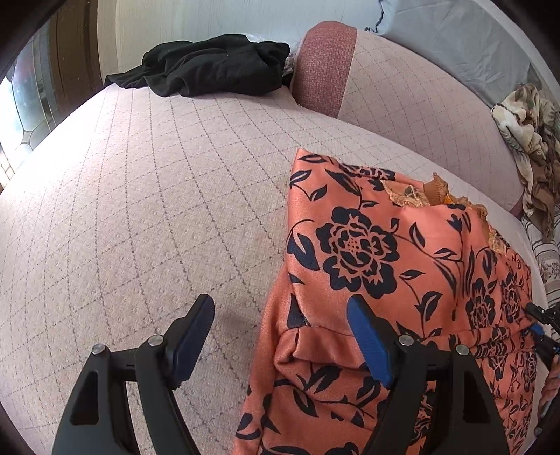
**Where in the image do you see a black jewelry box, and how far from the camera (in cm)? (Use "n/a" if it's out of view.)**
n/a

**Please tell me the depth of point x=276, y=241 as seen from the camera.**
Approximately 16.4 cm.

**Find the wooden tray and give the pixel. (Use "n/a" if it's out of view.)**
n/a

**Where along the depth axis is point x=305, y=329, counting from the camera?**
It's 11.0 cm away.

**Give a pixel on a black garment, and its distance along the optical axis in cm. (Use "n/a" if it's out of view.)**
x=213, y=66, 24.1 cm

